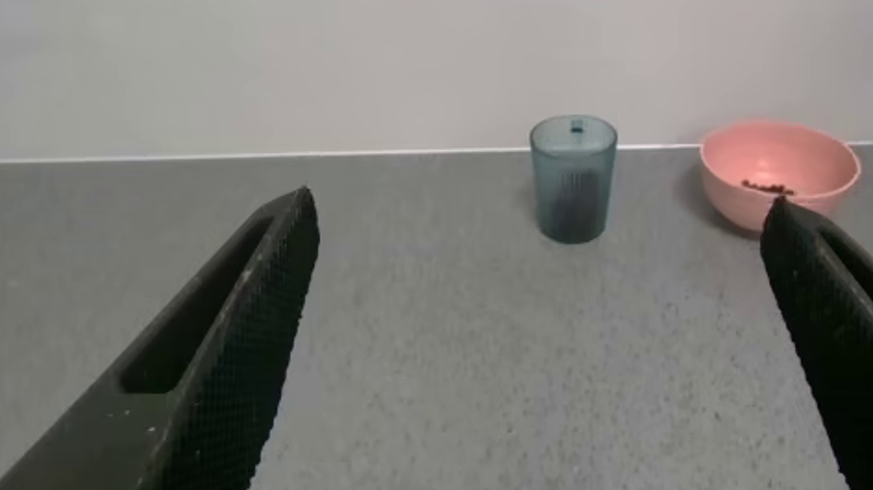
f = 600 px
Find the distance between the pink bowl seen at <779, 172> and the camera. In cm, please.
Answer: Approximately 64.1 cm
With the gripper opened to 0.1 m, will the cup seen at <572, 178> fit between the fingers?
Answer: Yep
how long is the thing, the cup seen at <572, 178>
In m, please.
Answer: Approximately 0.131 m
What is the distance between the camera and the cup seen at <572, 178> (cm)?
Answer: Approximately 57.1 cm
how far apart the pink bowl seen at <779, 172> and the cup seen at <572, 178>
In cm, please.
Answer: Approximately 24.4 cm
